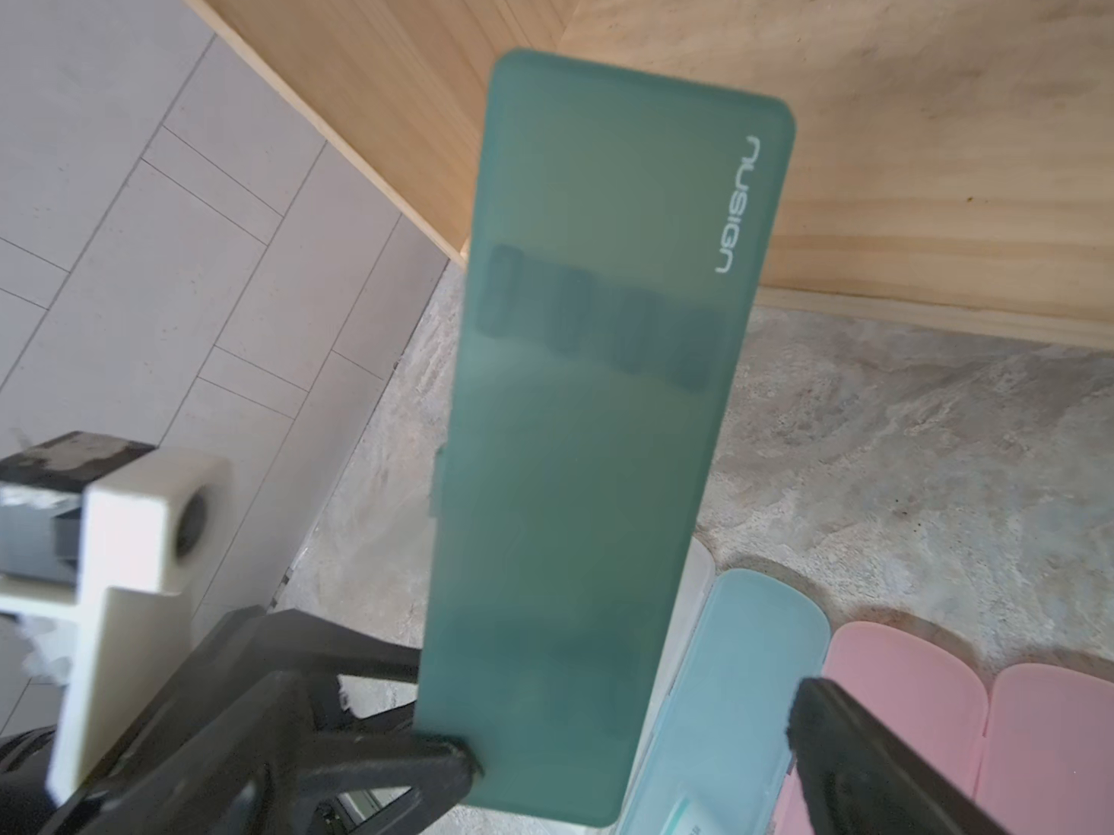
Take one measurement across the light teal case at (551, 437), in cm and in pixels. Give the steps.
Physical span ≈ 7.0 cm
Endpoints: (450, 417), (708, 468)
Span in pixels = √((708 − 450)² + (468 − 417)²) = 263 px
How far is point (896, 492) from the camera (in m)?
0.33
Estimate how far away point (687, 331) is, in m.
0.13
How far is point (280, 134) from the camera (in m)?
0.59
